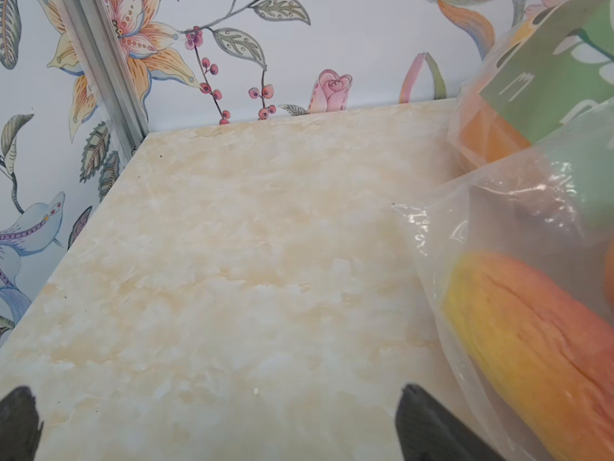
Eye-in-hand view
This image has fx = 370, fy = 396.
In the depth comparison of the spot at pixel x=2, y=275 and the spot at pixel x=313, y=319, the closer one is the spot at pixel x=313, y=319.
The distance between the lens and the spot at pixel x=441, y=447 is nine centimetres.
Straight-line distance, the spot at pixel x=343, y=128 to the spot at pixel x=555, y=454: thirty centimetres.
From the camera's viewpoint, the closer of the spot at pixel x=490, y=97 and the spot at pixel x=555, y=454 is the spot at pixel x=555, y=454.
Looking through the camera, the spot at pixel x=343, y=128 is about forty-one centimetres away.
